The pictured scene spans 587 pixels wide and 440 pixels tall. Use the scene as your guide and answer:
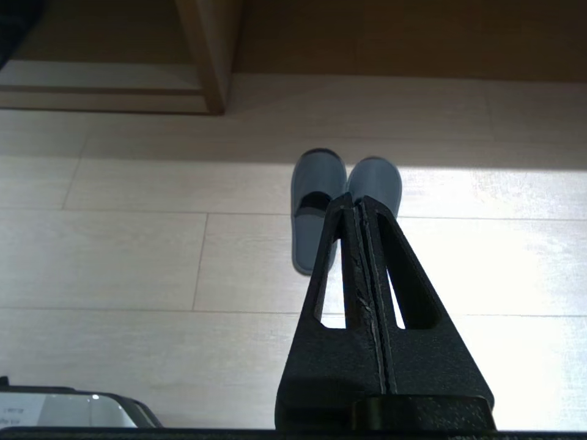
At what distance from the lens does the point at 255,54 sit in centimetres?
98.3

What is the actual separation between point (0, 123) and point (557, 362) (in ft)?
3.972

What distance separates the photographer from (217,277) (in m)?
0.732

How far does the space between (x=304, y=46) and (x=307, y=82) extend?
120mm

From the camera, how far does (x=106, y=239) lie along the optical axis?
0.777 m

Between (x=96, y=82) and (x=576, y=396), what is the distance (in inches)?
42.52

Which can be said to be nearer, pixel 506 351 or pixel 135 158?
pixel 506 351

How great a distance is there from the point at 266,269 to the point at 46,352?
0.384m

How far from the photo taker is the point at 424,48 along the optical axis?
3.180 ft

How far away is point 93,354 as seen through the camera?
2.226ft

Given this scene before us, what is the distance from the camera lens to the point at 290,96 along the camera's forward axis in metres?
0.917

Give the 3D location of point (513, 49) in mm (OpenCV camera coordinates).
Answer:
(561, -437, 957)

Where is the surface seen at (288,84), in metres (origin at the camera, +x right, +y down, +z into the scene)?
(-0.010, -0.319, 0.933)

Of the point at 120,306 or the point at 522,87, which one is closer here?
the point at 120,306

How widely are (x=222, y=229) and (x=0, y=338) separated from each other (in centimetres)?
40.2

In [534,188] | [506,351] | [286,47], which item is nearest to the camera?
[506,351]

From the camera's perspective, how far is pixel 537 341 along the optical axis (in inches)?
25.37

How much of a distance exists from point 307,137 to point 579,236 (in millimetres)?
587

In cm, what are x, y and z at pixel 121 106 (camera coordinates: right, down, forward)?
(-37.3, -25.0, 89.5)

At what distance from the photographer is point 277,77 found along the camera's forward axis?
0.944m

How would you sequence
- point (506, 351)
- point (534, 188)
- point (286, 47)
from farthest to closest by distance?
point (286, 47) → point (534, 188) → point (506, 351)

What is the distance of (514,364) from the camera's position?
2.071 feet

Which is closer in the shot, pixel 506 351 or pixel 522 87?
pixel 506 351
